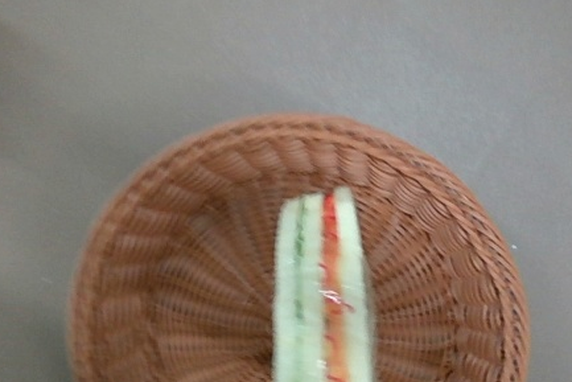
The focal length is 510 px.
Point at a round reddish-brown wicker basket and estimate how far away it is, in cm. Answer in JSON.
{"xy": [172, 299], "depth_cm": 36.3}
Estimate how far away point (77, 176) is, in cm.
36.5
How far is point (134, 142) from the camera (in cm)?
36.0
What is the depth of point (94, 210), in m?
0.369
